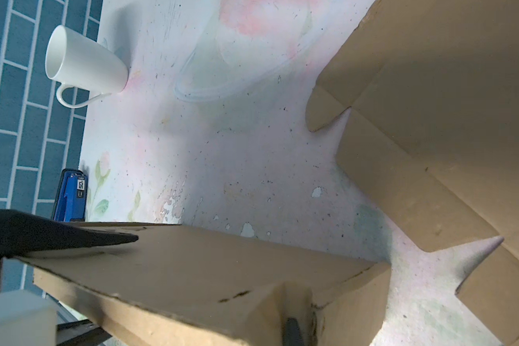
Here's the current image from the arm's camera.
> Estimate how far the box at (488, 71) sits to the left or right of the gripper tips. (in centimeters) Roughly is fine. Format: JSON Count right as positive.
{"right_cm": 17}
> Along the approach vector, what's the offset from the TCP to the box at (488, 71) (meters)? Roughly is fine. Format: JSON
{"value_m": 0.16}
